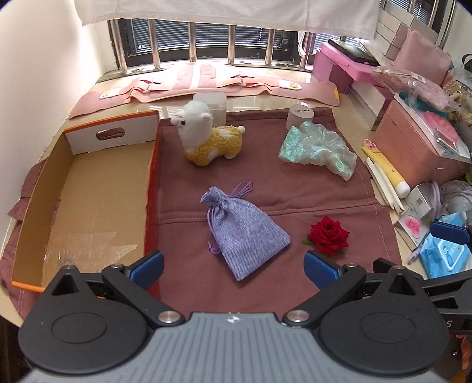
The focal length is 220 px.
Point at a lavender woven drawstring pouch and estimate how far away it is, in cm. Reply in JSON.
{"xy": [248, 238], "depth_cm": 28.0}
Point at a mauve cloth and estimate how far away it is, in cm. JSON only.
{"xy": [295, 193], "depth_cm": 36.1}
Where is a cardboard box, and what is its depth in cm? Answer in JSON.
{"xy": [97, 168], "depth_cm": 37.9}
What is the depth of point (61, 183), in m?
0.341
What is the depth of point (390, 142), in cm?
39.9
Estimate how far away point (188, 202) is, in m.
0.343
